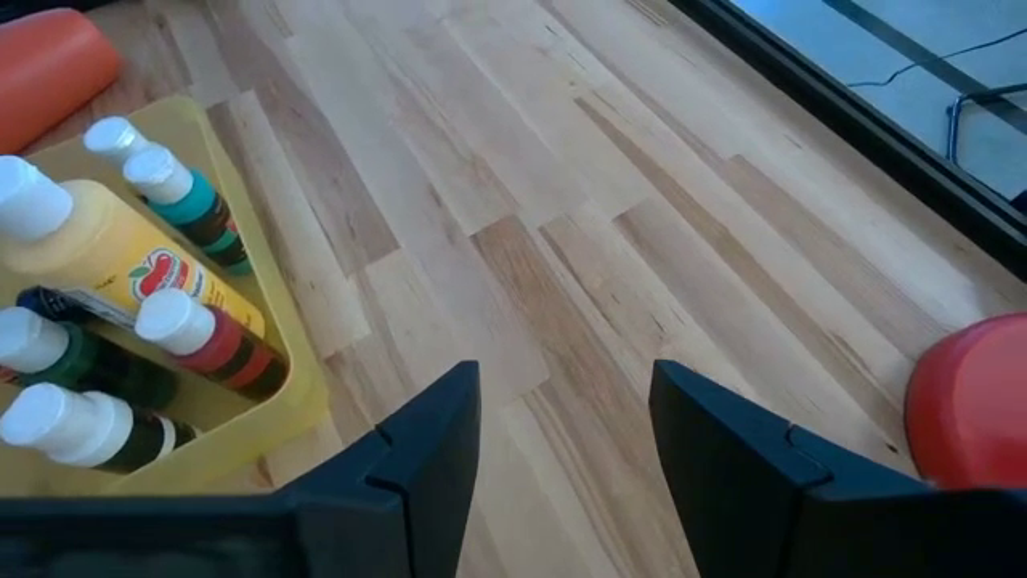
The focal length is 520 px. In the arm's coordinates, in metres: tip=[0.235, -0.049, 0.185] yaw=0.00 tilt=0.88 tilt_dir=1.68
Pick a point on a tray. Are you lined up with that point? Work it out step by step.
Tray: at (275, 419)
Where the gripper would land if it went straight down: (590, 500)
Gap right in the image ≈ -0.162 m
Gap up in the image ≈ 0.035 m
Image right, in the arm's axes = (cos(yaw), sin(yaw)) = (cos(0.00), sin(0.00)) = (1.000, 0.000)
Image up, in the arm's axes = (-sin(yaw), cos(yaw)) = (0.000, 1.000)
Move = gap right × image right + gap up × image up = -0.162 × (1.000, 0.000) + 0.035 × (0.000, 1.000) = (-0.162, 0.035) m
New position = tip + move = (0.235, -0.049) + (-0.162, 0.035) = (0.073, -0.014) m
Distance to move = √((-0.162)² + 0.035²) = 0.166 m
Lined up (within 0.02 m)? 0.166 ≥ 0.02, so no
